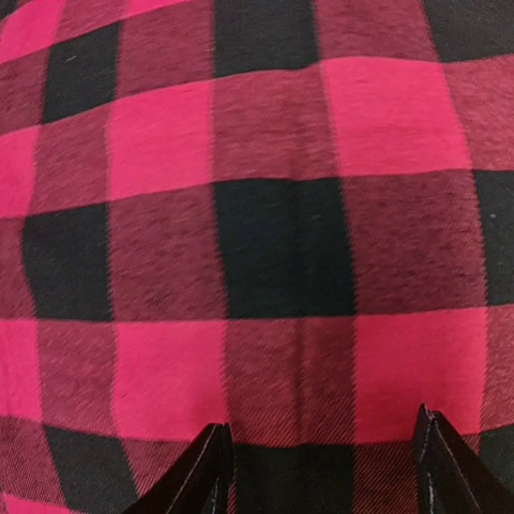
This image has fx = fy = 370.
To aim the arm at the flannel, jog it 0.5 centimeters to the left and 5.1 centimeters up.
The gripper's remaining advance to be level with the flannel is 3.5 centimeters.
